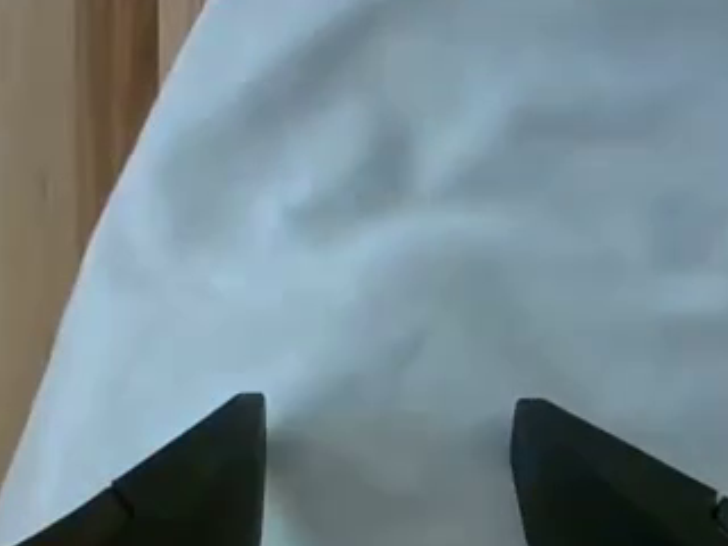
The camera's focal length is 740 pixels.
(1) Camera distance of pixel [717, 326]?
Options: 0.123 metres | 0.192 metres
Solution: 0.123 metres
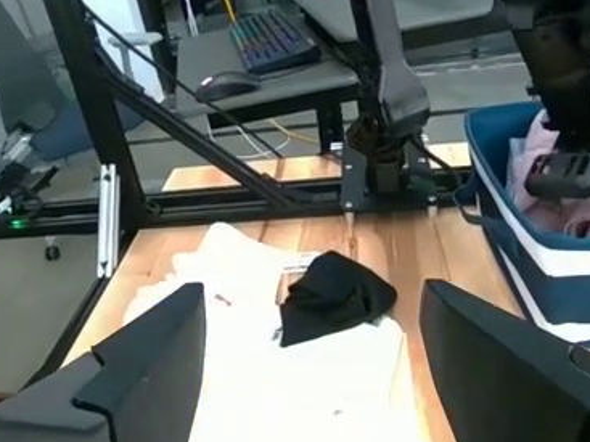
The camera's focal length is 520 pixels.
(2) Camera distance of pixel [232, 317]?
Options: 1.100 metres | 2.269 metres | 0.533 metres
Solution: 0.533 metres
